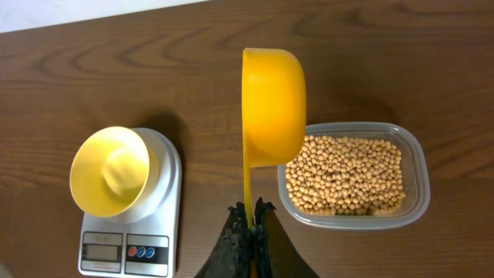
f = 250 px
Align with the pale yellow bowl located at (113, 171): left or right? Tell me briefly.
The pale yellow bowl located at (113, 171)? left.
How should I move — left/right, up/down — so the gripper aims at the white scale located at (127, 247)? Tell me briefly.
Adjust 6.7 in to the left and 8.7 in down.
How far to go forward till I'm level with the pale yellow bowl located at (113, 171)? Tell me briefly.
9.7 in or so.
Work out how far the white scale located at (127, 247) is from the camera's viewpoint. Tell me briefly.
14.1 in or so.
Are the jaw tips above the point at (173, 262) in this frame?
Yes.
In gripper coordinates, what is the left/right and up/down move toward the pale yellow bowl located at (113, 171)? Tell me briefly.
You'd move 7.8 in to the left and 5.1 in down.
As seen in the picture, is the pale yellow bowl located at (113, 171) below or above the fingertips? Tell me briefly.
The pale yellow bowl located at (113, 171) appears above the fingertips in the picture.
